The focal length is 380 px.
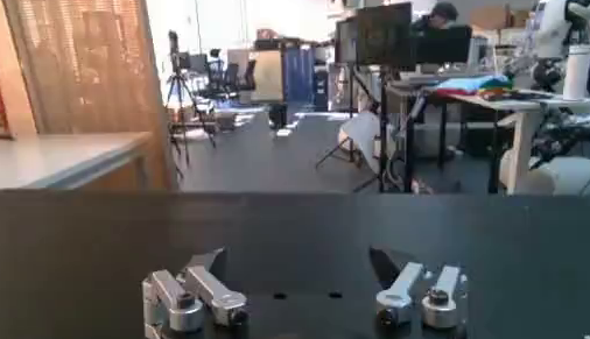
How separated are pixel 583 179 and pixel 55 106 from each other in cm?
308.0

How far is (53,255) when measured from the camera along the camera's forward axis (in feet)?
1.587

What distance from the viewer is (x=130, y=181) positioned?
1.325 metres

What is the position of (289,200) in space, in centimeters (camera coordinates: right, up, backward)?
(-1.0, -5.1, -62.5)

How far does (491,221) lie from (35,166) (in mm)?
1040

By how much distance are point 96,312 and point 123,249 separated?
132mm

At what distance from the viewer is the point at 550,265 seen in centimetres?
41.4

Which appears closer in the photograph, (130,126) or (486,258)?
(486,258)

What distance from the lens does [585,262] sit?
0.414 m

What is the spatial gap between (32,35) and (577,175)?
124.65 inches

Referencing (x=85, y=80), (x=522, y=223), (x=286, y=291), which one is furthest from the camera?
(x=85, y=80)

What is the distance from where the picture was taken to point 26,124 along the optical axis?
5.074 ft

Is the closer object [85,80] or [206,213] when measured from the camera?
[206,213]

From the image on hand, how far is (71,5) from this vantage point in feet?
4.585

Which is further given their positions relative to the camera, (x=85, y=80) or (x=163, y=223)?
(x=85, y=80)

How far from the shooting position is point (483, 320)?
0.334 meters

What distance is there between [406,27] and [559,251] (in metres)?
2.098

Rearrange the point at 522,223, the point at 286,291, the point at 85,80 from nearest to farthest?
the point at 286,291 < the point at 522,223 < the point at 85,80

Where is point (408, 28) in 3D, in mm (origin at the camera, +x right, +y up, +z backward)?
(675, 840, -2272)

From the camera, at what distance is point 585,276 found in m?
0.391

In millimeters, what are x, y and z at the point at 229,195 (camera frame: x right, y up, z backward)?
(-117, -45, -667)

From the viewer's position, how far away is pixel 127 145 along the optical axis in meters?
1.179

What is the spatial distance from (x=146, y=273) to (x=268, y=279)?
145 millimetres
